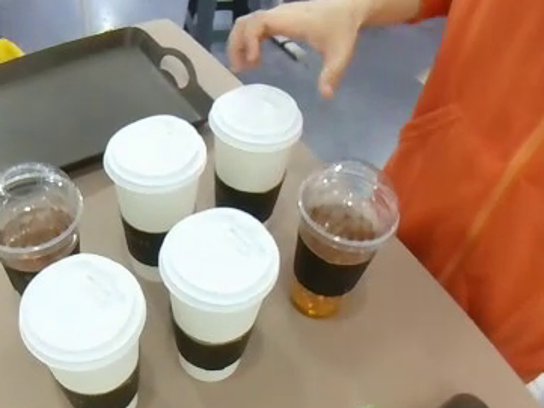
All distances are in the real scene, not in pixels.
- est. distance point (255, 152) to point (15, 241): 22.8 cm
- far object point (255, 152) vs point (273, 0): point (273, 0)
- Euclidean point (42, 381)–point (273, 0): 248.9 cm
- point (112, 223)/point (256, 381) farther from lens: point (112, 223)
